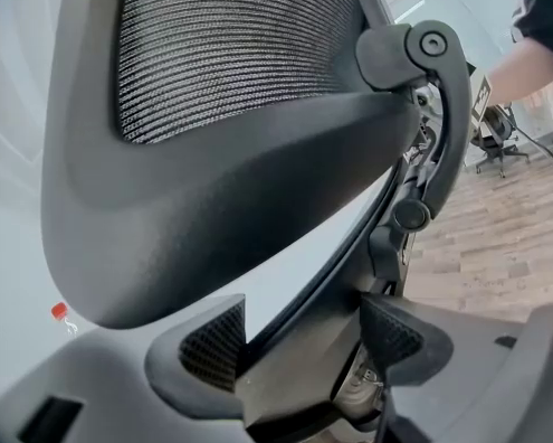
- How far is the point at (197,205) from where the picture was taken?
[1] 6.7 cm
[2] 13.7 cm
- 1
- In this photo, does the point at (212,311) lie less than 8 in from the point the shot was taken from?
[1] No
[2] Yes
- 2
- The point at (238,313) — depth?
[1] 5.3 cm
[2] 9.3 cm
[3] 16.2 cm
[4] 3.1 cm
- 2
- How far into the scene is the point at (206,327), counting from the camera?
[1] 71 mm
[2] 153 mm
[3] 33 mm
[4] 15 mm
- 1
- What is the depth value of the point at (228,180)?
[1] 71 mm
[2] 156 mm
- 1
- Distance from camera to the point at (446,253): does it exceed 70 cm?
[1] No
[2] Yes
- 2
